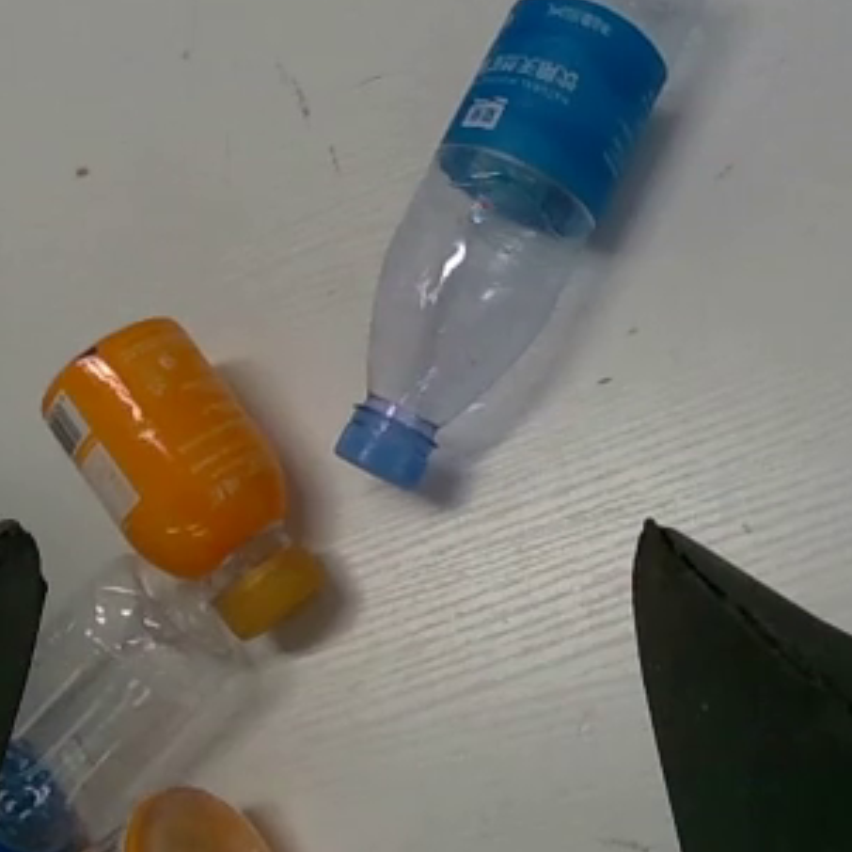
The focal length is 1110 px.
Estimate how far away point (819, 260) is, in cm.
39.5
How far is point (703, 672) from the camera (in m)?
0.117
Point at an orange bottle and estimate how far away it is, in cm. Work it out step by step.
Location: (139, 410)
Edges: (97, 346), (286, 616)
Span in the image = √((286 - 97)² + (616 - 346)²) = 330 px
Actual span ≈ 11.8 cm
Depth = focal length · actual span / span in the image = 1110 · 11.8 / 330 = 39.7 cm
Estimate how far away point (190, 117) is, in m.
0.503
